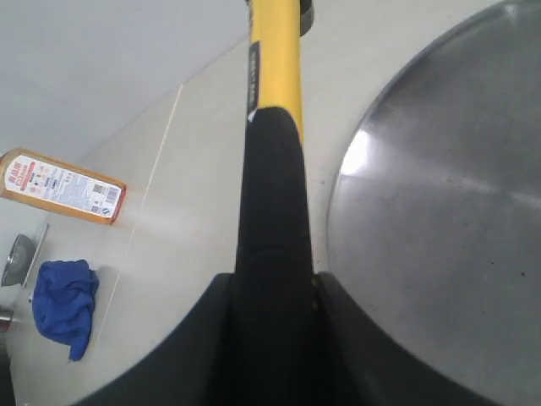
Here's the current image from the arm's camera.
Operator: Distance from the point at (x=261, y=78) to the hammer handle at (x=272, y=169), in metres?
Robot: 0.034 metres
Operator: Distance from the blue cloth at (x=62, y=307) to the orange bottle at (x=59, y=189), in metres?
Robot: 0.206 metres
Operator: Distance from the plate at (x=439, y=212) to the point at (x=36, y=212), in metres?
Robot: 1.943 metres
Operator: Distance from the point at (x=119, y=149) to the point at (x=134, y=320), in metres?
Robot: 0.582 metres
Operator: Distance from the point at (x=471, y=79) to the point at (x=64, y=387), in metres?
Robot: 0.746 metres
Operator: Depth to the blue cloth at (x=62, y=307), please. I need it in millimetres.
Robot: 691 millimetres
